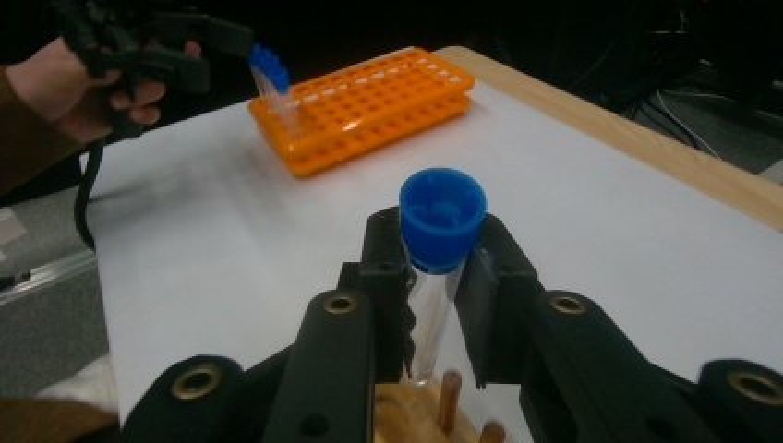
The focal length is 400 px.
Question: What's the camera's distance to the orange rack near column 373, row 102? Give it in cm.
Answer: 44.2

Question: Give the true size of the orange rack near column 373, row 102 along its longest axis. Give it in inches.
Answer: 9.7

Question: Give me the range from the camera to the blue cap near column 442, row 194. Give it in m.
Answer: 0.081

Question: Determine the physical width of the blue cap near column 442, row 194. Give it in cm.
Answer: 1.5

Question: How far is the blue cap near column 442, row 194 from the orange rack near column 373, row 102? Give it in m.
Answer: 0.383

